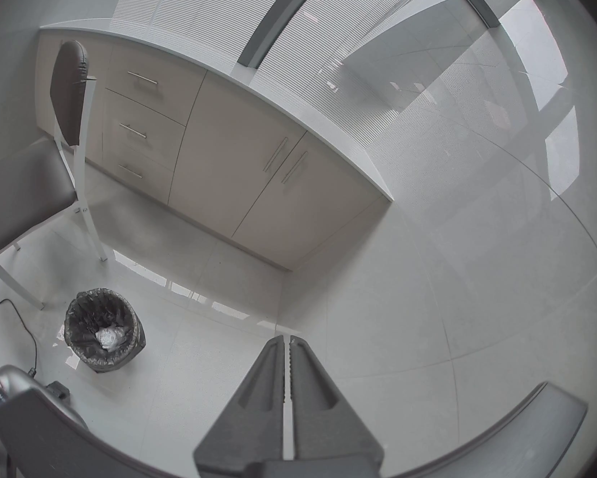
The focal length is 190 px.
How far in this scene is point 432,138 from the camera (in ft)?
2.05

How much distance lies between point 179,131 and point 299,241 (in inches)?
27.93

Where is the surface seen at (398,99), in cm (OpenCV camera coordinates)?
(58.7, -79.0, 85.2)

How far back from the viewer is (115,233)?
0.66m

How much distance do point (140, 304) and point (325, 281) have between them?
822mm

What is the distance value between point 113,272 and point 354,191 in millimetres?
1084

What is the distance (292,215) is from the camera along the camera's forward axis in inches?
31.82

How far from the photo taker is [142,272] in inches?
26.43

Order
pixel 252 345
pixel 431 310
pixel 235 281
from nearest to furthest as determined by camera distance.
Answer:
pixel 431 310 < pixel 252 345 < pixel 235 281

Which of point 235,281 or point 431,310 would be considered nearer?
point 431,310

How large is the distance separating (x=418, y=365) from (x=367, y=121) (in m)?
1.17

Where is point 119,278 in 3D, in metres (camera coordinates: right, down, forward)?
(-0.778, 0.171, 0.587)

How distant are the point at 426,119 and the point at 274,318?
1.28 m

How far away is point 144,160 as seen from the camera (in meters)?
0.62

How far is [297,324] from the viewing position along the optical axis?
0.82m

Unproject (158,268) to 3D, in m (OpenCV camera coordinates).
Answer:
(-0.660, 0.140, 0.733)

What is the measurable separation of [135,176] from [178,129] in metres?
0.39

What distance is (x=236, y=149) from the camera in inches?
23.96

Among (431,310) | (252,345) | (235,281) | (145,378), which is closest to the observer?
(431,310)

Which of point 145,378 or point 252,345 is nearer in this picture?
point 145,378

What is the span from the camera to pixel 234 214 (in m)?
0.83

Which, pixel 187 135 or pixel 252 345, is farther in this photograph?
pixel 252 345

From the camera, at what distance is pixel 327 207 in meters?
0.77
